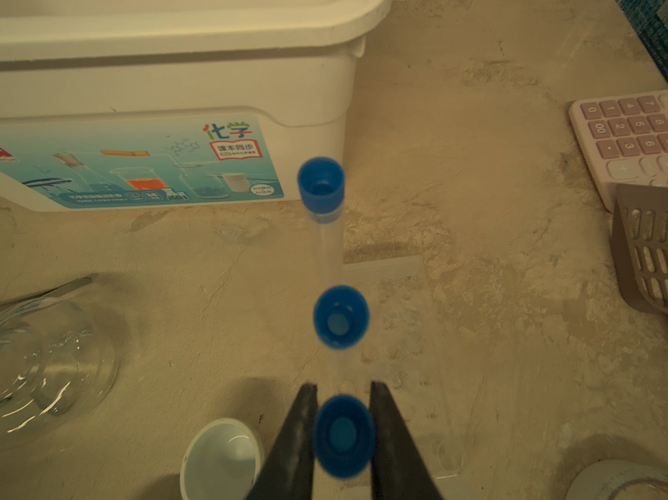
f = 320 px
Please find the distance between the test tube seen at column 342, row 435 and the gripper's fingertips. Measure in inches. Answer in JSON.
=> {"result_in": 0.7}
